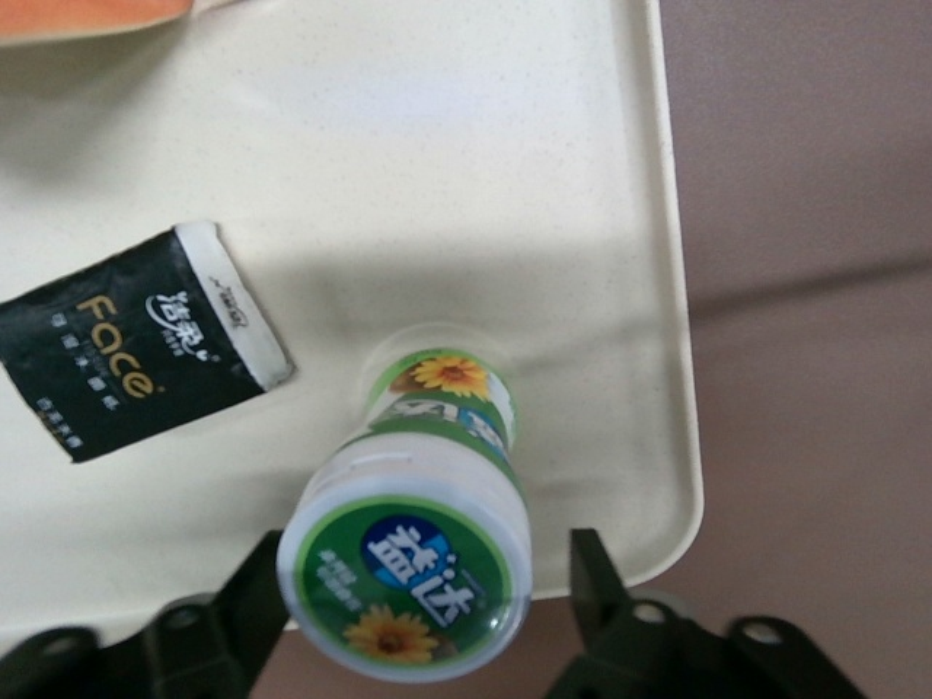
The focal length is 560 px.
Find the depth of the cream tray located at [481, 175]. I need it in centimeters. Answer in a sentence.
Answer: The range from the camera to the cream tray located at [481, 175] is 16.7 cm.
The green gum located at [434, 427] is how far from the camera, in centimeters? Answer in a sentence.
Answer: Seen from the camera, the green gum located at [434, 427] lies at a depth of 12.8 cm.
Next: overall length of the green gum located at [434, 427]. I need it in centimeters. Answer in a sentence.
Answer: The object referred to as the green gum located at [434, 427] is roughly 9.1 cm long.
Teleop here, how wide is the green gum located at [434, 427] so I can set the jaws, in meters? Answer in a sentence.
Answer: The width across the green gum located at [434, 427] works out to 0.049 m.
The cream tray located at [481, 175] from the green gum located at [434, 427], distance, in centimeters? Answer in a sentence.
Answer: The 3D distance between the cream tray located at [481, 175] and the green gum located at [434, 427] comes to 8.0 cm.
